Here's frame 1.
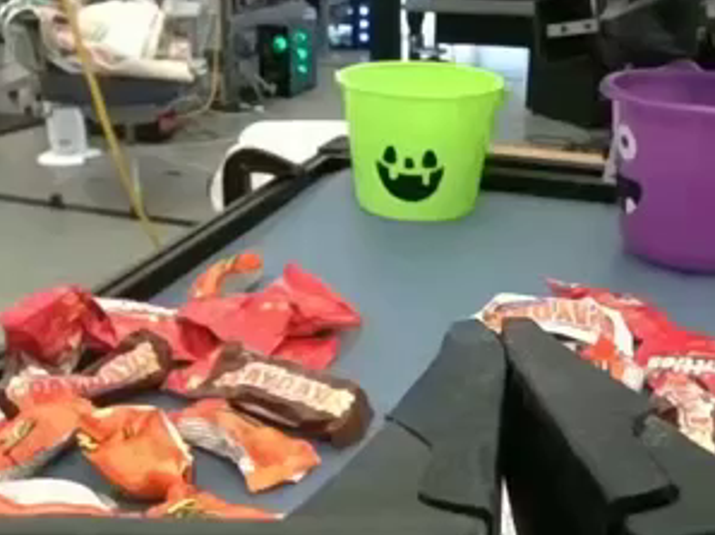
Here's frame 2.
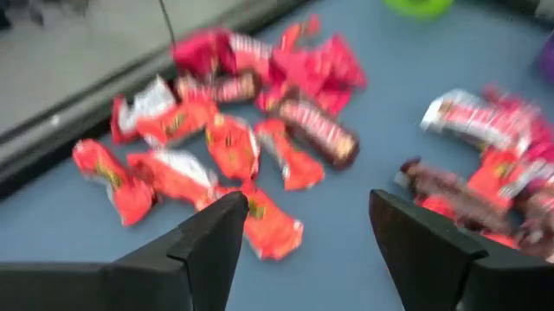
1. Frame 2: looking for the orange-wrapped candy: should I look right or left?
Left.
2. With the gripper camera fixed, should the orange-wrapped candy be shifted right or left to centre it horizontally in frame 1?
Right.
